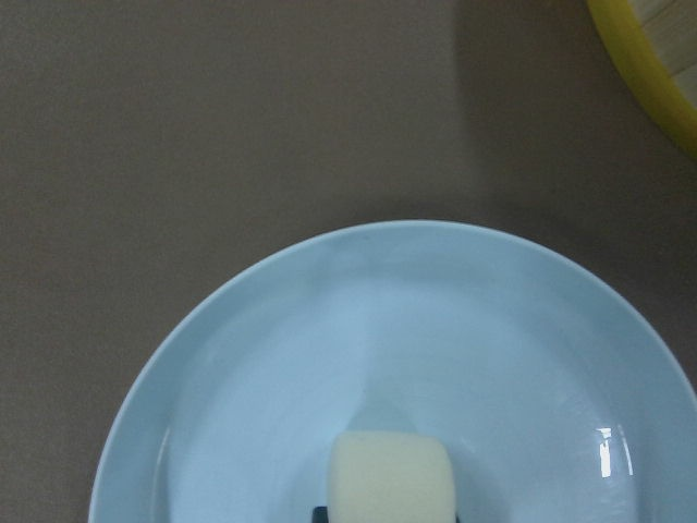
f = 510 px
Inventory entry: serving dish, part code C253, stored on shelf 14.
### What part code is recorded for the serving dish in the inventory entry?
Part code C253

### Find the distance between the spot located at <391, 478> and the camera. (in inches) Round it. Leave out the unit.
5

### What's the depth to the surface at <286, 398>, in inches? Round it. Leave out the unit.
6

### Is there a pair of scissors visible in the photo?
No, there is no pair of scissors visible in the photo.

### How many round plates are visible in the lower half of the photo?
There is one round plate in the lower half of the photo.

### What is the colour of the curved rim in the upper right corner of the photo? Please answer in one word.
Yellow

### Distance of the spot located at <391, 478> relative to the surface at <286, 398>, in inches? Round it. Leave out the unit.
2

